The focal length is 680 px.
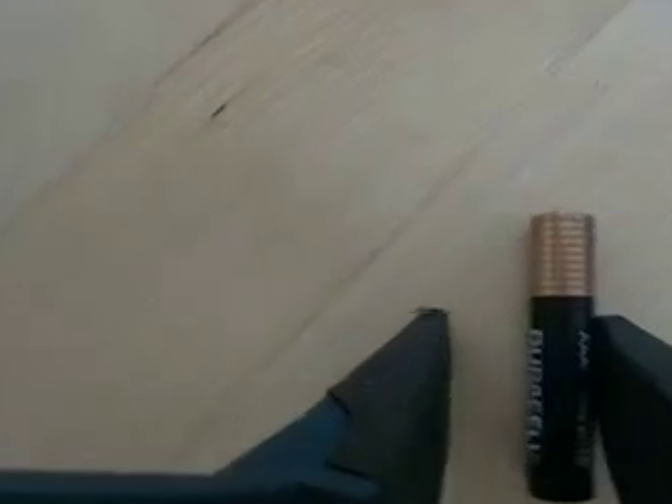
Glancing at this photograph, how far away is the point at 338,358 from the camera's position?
3.95 inches

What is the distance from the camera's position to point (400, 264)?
10.0 cm

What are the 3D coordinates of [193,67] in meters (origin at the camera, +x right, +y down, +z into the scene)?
(-0.021, -0.028, 0.106)

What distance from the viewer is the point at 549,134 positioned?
9.7cm

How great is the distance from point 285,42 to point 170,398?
56 mm

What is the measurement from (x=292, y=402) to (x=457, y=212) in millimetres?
37

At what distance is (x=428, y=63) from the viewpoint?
0.329ft

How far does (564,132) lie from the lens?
0.317 feet

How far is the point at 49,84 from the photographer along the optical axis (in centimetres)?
11.0

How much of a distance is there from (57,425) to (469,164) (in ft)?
0.24

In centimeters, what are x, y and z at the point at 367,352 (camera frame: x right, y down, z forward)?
(0.5, 1.5, 10.0)

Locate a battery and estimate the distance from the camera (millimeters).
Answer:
(560, 358), 91 millimeters

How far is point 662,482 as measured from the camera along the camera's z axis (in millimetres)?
72

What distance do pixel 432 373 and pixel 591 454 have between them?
0.090 ft

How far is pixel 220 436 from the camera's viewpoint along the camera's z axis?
4.05 inches
